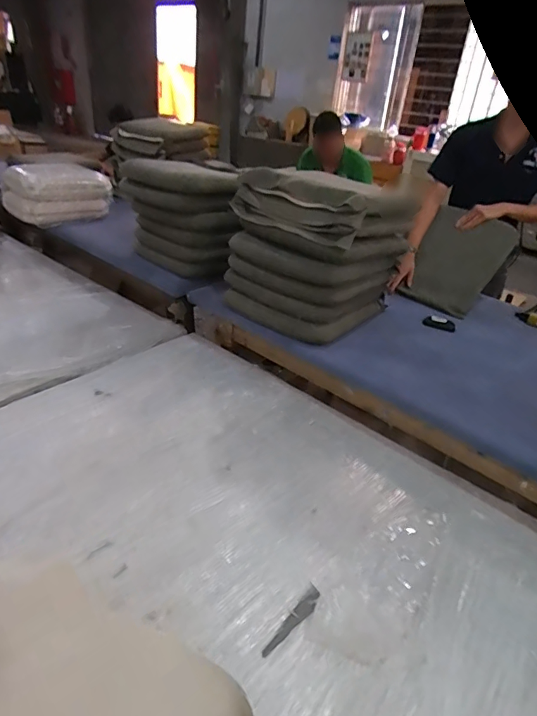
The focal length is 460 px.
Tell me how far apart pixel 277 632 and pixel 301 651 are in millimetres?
56

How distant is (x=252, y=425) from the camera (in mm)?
1252

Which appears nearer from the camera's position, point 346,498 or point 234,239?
point 346,498

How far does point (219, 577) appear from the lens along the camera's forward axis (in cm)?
87.1

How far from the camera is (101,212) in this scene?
7.671 ft

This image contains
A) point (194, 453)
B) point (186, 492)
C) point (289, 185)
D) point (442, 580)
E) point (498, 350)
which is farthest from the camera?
point (498, 350)

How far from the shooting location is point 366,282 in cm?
143.9

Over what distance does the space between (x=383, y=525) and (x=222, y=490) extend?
1.206 feet

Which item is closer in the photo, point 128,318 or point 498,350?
point 498,350

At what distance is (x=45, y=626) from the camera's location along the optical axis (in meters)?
0.50

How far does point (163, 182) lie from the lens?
1.61m

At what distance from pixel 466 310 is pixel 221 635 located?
1404mm

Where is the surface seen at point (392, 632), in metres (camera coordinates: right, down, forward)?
(0.217, 0.479, 0.796)

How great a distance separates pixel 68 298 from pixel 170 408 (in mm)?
906

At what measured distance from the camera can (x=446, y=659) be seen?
0.78 meters

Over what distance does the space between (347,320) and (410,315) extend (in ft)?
1.08

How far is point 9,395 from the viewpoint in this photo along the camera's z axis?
1296mm

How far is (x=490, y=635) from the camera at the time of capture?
32.63 inches

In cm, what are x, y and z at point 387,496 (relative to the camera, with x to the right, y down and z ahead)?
(28.1, 32.6, 107.3)

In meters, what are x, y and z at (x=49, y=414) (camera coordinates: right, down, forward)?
(-0.595, 0.154, 1.233)

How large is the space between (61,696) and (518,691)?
723 mm

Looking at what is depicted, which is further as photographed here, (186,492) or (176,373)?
(176,373)

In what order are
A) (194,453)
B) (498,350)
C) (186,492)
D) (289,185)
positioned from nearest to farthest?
(186,492)
(194,453)
(289,185)
(498,350)
